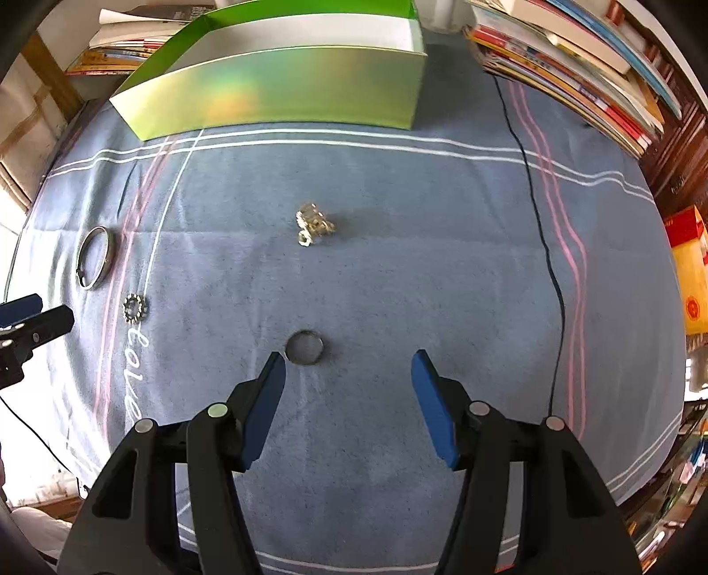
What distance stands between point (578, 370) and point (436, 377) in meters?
0.14

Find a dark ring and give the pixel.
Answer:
(304, 347)

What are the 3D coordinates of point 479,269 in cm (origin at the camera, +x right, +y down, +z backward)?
(8.1, -1.2, -15.9)

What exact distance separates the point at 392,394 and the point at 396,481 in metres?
0.05

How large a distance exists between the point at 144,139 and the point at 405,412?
13.48 inches

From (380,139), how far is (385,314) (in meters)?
0.13

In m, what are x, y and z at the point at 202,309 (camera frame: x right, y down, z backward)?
(-0.092, 0.014, -0.152)

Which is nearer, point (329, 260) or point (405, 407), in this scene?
point (405, 407)

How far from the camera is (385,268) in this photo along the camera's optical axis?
159 mm

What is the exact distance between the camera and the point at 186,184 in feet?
0.59

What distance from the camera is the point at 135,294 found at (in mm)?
152

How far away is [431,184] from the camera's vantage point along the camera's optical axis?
175mm

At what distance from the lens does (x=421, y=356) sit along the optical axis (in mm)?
108

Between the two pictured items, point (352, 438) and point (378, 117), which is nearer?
point (352, 438)

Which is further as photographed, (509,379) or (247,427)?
(509,379)

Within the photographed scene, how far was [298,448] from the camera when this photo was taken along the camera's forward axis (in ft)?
0.43

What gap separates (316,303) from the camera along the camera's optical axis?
15.4cm

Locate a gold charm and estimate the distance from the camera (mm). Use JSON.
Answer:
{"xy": [313, 224], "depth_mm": 155}

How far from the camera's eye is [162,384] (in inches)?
5.45
